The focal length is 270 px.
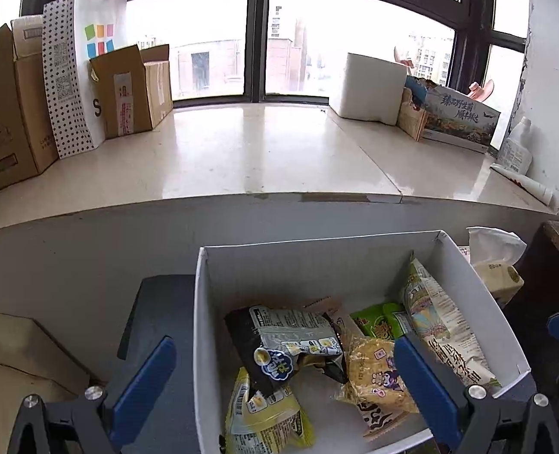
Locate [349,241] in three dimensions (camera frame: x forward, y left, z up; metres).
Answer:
(0.270, -0.073, -0.015)

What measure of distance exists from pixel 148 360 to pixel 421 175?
17.69 inches

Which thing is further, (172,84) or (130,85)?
(172,84)

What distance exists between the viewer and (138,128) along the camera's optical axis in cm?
51.5

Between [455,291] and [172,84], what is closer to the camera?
[455,291]

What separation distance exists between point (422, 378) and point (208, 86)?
858 mm

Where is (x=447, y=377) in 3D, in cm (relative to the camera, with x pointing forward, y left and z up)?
(6.6, -5.8, -5.0)

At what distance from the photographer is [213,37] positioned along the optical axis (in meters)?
0.622

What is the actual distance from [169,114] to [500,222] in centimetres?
81.9

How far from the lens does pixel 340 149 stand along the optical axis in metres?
0.443

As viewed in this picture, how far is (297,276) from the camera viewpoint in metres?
0.286

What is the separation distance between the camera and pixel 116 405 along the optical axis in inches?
2.16

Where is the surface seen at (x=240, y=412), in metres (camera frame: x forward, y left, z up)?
(0.172, 0.032, -0.146)

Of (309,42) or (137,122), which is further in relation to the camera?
(309,42)

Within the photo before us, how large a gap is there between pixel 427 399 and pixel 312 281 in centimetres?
22.8

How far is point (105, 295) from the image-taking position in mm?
377

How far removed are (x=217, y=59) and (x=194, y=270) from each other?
2.132ft

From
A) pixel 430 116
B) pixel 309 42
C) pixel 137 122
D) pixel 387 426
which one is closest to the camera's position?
pixel 387 426

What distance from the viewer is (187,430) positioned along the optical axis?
0.658 feet

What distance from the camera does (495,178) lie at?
0.466 m

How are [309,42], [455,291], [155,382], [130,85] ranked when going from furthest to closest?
[309,42]
[130,85]
[455,291]
[155,382]

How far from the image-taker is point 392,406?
0.661ft

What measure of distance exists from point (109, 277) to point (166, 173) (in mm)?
188
